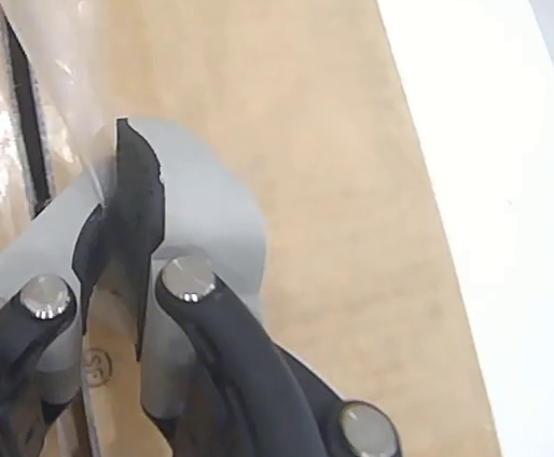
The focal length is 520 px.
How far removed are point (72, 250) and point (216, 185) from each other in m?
0.030

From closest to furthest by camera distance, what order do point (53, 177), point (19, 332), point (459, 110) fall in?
point (19, 332) → point (53, 177) → point (459, 110)

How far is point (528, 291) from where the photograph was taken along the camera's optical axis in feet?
1.400

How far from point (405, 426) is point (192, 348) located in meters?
0.105

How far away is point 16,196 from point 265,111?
0.079 m

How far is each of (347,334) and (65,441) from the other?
8.4 cm

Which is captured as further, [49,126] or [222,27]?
[222,27]

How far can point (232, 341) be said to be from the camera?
7.9cm

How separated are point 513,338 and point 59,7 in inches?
15.13

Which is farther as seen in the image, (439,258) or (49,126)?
(439,258)

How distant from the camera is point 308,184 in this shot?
0.544 ft

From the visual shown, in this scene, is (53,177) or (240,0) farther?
(240,0)

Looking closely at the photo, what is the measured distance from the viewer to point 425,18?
1.358 ft

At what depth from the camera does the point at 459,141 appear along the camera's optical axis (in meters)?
0.414

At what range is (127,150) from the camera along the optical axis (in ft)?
0.351

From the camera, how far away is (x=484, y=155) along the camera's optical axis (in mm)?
422

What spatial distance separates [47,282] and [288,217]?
0.299ft

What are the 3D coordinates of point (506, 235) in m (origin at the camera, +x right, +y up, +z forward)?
(0.158, -0.005, 0.423)

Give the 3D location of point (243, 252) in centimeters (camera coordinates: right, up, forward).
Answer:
(-0.7, -0.5, 9.5)

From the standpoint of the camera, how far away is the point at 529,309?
426 mm

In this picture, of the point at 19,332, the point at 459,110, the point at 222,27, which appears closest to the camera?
the point at 19,332

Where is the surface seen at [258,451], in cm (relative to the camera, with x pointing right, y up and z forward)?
(-0.3, -2.8, 6.9)

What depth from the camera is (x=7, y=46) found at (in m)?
0.124
